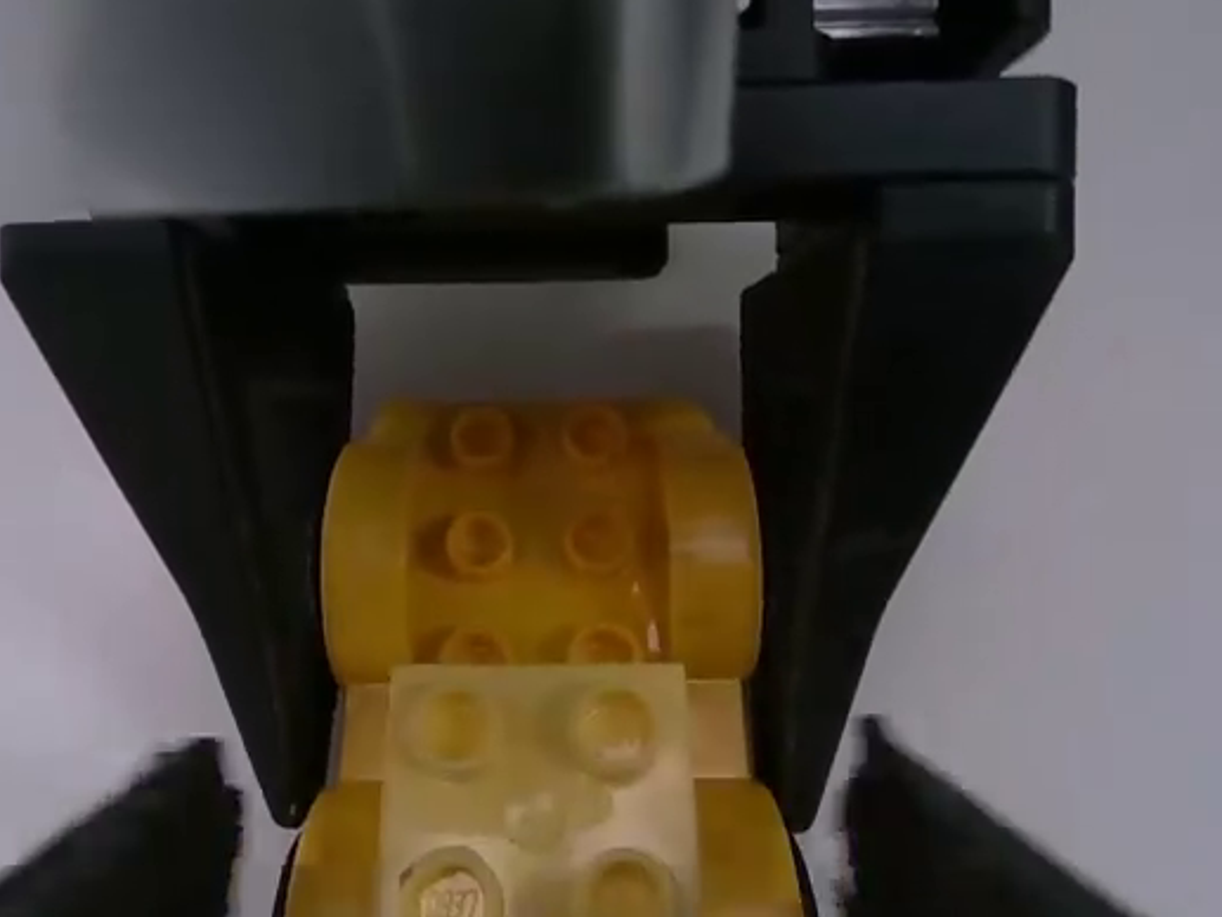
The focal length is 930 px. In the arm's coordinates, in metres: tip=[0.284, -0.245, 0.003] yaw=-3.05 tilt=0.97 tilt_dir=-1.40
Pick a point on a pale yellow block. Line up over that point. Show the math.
Pale yellow block: at (544, 828)
Going straight down, the gripper lands at: (533, 792)
Offset right in the image ≈ 0.002 m
Offset up in the image ≈ -0.004 m
Image right, in the arm's axes = (cos(yaw), sin(yaw)) = (cos(-3.05), sin(-3.05)) = (-0.996, -0.091)
Image up, in the arm's axes = (-sin(yaw), cos(yaw)) = (0.091, -0.996)
Move = offset right × image right + offset up × image up = 0.002 × (-0.996, -0.091) + (-0.004) × (0.091, -0.996) = (-0.002, 0.004) m
Target = tip + move = (0.284, -0.245) + (-0.002, 0.004) = (0.282, -0.241) m
Distance to move = √((-0.002)² + 0.004²) = 0.004 m
Lined up before the move (within 0.02 m)? 0.004 < 0.02, so yes
